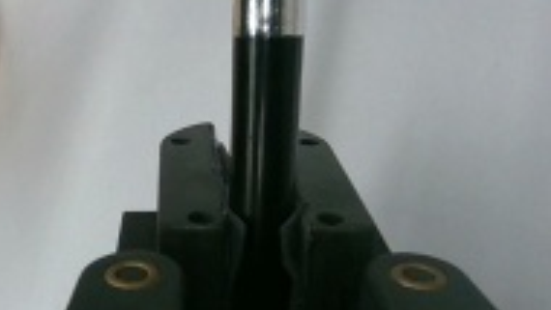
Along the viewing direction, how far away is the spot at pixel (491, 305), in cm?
about 6.3 centimeters
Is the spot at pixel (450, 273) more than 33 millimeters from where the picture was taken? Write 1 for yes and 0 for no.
1
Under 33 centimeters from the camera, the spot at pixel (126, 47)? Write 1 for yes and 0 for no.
1
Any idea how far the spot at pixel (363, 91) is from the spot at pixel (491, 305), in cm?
about 8.1 centimeters
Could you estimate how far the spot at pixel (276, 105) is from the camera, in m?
about 0.074 meters
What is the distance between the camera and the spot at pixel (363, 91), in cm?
about 13.9 centimeters
